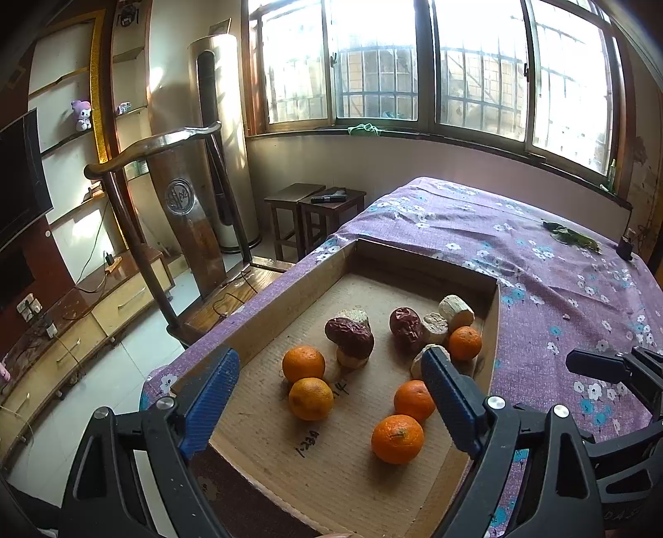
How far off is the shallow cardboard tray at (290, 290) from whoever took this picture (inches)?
10.4 inches
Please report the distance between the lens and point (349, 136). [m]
1.396 meters
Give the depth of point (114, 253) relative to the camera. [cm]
133.8 centimeters
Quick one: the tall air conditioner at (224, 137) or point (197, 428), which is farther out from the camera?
the tall air conditioner at (224, 137)
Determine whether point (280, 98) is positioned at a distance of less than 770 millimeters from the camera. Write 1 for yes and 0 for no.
0
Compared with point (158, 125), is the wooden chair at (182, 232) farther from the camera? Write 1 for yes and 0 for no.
0
